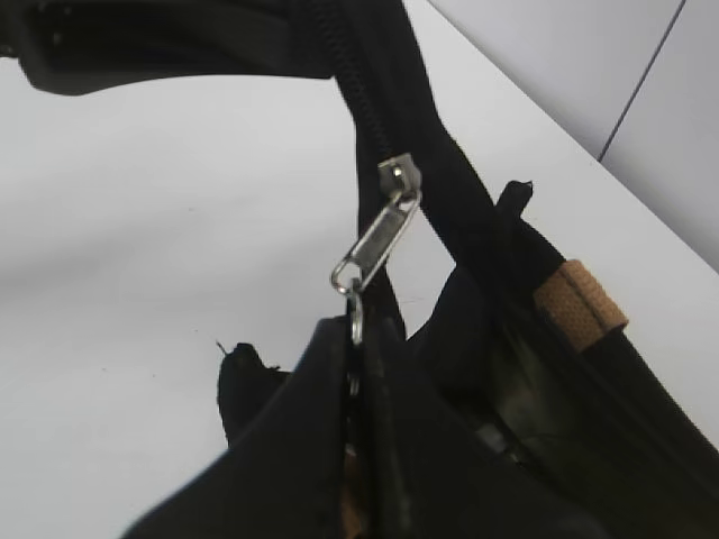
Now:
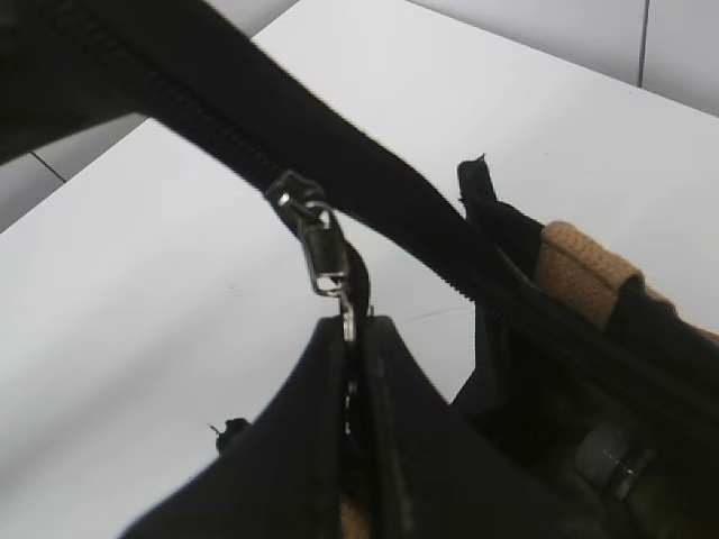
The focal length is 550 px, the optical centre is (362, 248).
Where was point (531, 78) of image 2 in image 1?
[518, 120]
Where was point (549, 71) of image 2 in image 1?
[534, 120]
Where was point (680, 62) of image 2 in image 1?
[639, 155]
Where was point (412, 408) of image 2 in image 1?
on the gripper
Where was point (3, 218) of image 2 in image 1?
out of view
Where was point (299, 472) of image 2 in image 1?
on the gripper
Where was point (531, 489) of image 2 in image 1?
on the gripper
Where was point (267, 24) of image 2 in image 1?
out of view
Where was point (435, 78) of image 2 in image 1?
[435, 85]
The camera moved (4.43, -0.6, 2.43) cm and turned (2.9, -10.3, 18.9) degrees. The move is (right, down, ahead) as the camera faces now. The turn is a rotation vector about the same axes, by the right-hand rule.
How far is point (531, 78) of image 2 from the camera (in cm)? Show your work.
Match in image 1: (518, 120)
Lens distortion: small
With the camera's turn undone = (518, 120) rotated by (-2.9, 10.3, -18.9) degrees = (578, 79)
Disparity in x = 578 - 531 = 47 px
Pixels from centre = 578 - 362 = 216 px
Depth = (focal length · move right - pixels from centre · move ahead) / disparity = (550 · 4.43 - 216 · 2.43) / 47 = (2436.5 - 524.88) / 47 = 1911.62 / 47 = 40.7 cm
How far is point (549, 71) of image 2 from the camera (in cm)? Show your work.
Match in image 1: (534, 120)
Lens distortion: small
With the camera's turn undone = (534, 120) rotated by (-2.9, 10.3, -18.9) degrees = (594, 73)
Disparity in x = 594 - 549 = 45 px
Pixels from centre = 594 - 362 = 232 px
Depth = (focal length · move right - pixels from centre · move ahead) / disparity = (550 · 4.43 - 232 · 2.43) / 45 = (2436.5 - 563.76) / 45 = 1872.74 / 45 = 41.6 cm
